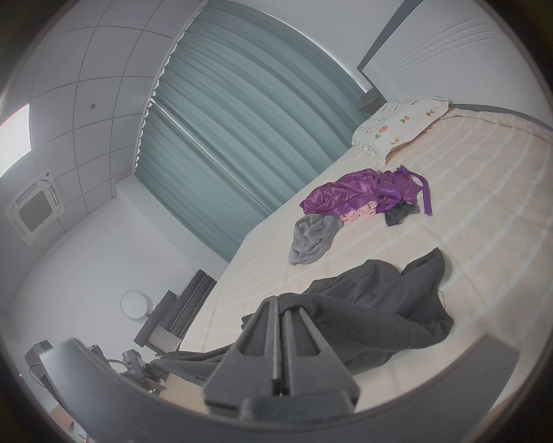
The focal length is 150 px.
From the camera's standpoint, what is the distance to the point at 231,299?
762 mm

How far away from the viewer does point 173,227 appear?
8.193ft

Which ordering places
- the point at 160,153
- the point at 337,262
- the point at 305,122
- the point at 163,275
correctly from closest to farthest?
the point at 337,262 → the point at 305,122 → the point at 160,153 → the point at 163,275

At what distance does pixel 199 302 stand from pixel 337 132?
308.3cm

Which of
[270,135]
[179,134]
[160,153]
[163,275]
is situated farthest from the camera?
[163,275]

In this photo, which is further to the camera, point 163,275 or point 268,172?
point 163,275

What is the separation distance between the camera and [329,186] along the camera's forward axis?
0.517 metres

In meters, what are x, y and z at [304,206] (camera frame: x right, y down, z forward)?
(0.113, -0.062, 0.585)

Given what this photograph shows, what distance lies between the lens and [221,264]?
9.223 feet

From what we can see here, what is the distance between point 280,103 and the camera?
4.069ft

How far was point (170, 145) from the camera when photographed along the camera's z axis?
1.764 m

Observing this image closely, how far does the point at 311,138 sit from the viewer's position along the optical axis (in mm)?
1363

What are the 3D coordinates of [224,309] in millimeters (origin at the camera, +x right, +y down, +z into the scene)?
(-284, 486, 731)

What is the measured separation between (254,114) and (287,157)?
0.584m

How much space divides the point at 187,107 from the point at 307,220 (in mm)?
2076

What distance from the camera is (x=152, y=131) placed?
5.524 ft

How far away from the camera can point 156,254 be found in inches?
88.72

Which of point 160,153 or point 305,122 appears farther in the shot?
point 160,153

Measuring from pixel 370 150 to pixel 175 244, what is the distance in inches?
118.23

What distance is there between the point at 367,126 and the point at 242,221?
1888mm

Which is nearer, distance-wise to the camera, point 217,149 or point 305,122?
point 305,122

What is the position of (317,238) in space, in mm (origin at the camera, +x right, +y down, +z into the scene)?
(135, 55, 470)

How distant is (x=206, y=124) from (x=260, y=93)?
0.749 metres
